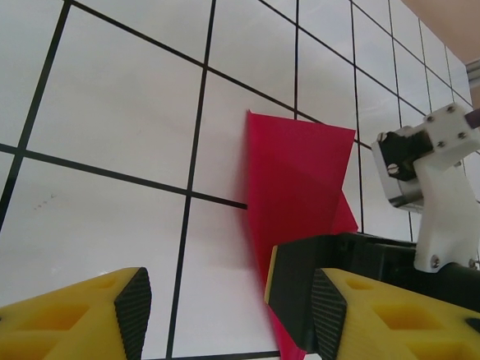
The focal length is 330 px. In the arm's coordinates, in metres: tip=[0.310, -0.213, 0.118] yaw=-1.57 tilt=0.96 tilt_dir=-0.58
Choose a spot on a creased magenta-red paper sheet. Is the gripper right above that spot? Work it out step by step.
Creased magenta-red paper sheet: at (289, 170)
Going straight down, the gripper lands at: (108, 273)
Gap right in the image ~ 0.138 m
Gap up in the image ~ 0.080 m
Image right, in the arm's axes = (cos(yaw), sin(yaw)) = (cos(-1.57), sin(-1.57)) = (0.001, -1.000)
Image up, in the arm's axes = (-sin(yaw), cos(yaw)) = (1.000, 0.001)
Move = gap right * image right + gap up * image up = 0.138 * (0.001, -1.000) + 0.080 * (1.000, 0.001) = (0.080, -0.138) m
New position = tip + move = (0.310, -0.213) + (0.080, -0.138) = (0.390, -0.351) m
Length of the move = sqrt(0.080**2 + (-0.138)**2) = 0.160 m
Lined up (within 0.02 m)? 0.160 >= 0.02, so no
